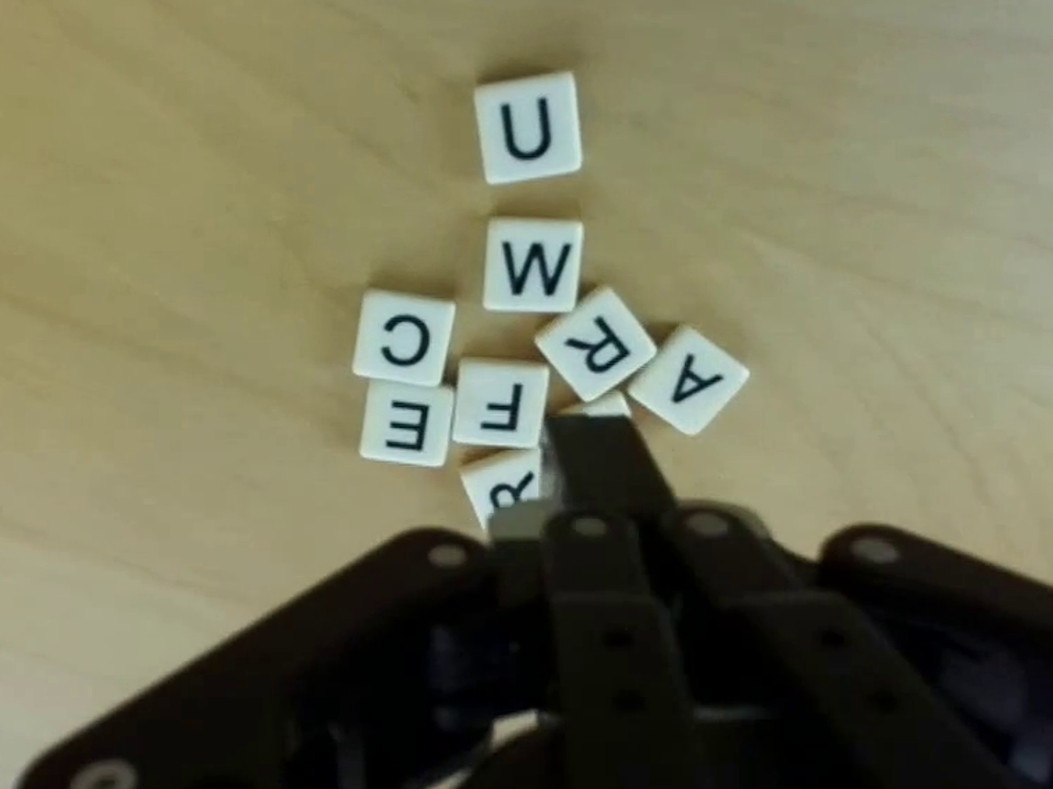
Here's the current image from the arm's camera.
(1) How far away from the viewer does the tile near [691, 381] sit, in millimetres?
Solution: The tile near [691, 381] sits about 213 mm away.
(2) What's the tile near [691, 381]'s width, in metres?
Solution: I'd put it at 0.019 m.
